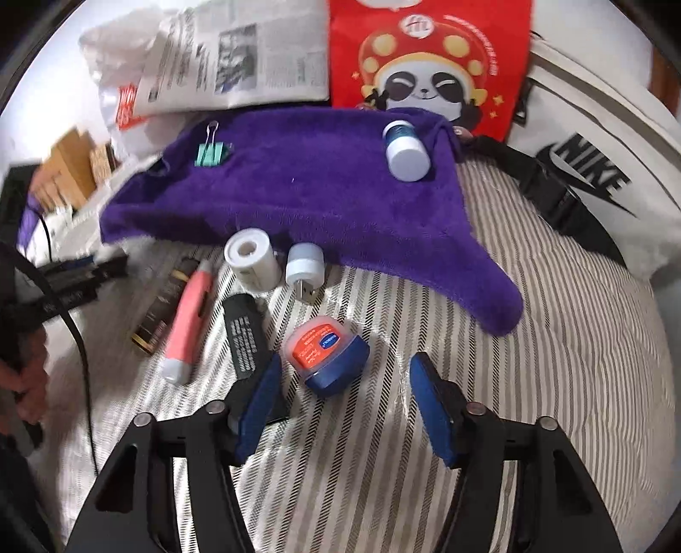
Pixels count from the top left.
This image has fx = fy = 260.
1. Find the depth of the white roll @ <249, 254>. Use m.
Around 0.151 m.
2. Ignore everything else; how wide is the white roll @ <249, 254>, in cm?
2.6 cm or so.
